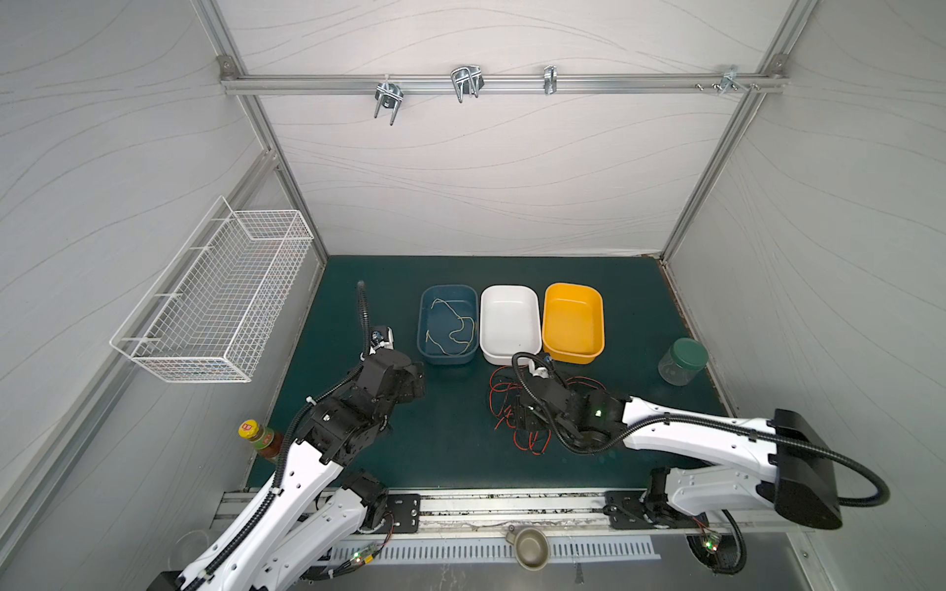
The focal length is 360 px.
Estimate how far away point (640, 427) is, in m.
0.50
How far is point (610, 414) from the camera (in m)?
0.55
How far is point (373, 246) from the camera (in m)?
1.23
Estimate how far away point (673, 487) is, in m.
0.64
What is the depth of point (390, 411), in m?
0.57
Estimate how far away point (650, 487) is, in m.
0.68
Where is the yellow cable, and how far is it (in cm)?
(461, 318), 106.6 cm
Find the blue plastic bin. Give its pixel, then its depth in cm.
(447, 321), 106.6 cm
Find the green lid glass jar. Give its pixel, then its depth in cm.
(676, 367), 88.2 cm
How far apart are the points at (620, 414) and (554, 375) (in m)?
0.17
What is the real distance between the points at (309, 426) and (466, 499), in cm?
44.2
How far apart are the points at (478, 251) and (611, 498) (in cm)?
80.9
